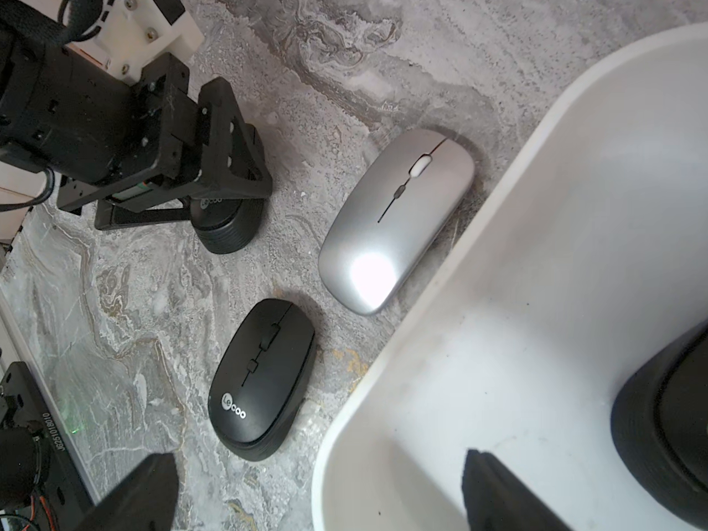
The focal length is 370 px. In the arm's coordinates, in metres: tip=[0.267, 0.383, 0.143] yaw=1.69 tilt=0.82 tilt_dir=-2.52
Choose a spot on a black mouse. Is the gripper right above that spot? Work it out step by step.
Black mouse: at (268, 360)
Going straight down, the gripper lands at: (429, 411)
Gap right in the image ≈ -0.091 m
Gap up in the image ≈ 0.025 m
Image right, in the arm's axes = (cos(yaw), sin(yaw)) = (cos(1.69), sin(1.69)) = (-0.119, 0.993)
Image up, in the arm's axes = (-sin(yaw), cos(yaw)) = (-0.993, -0.119)
Move = gap right · image right + gap up · image up = -0.091 · (-0.119, 0.993) + 0.025 · (-0.993, -0.119) = (-0.014, -0.093) m
Target = tip + move = (0.267, 0.383) + (-0.014, -0.093) = (0.253, 0.290) m
Distance to move = √((-0.014)² + (-0.093)²) = 0.094 m
Lined up (within 0.02 m)? 0.094 ≥ 0.02, so no
